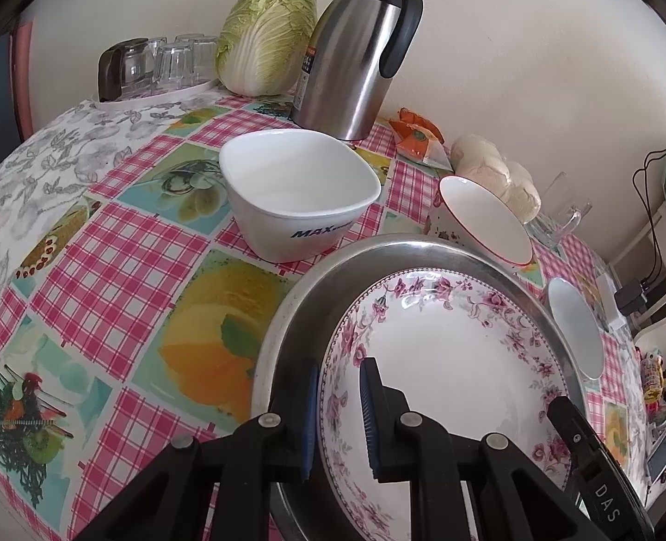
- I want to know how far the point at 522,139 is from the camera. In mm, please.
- about 448 mm
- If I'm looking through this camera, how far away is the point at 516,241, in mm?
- about 242 mm
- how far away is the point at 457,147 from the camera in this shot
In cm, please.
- about 38.9 cm
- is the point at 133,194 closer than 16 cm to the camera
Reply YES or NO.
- NO
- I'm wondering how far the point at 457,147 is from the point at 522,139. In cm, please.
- about 21.9 cm
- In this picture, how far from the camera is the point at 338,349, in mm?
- about 126 mm
